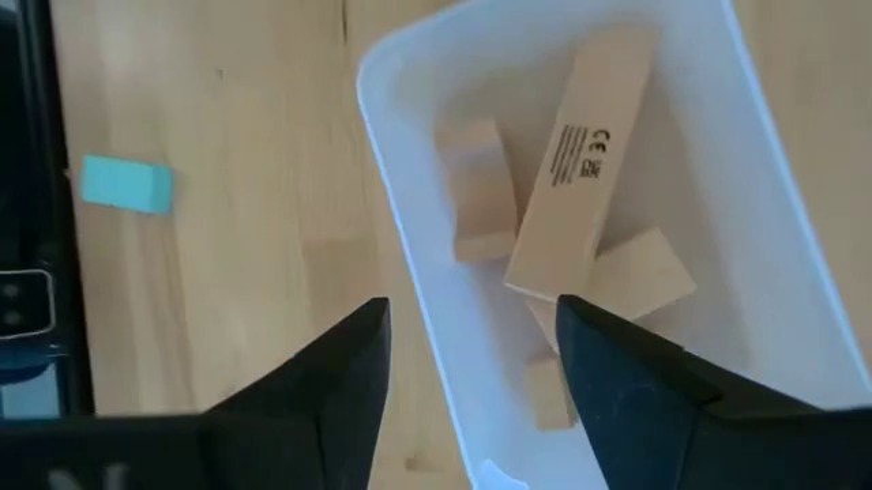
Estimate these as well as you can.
Judging by eye, the mint block is 27.6 cm from the camera.
The mint block has a width of 3.1 cm.
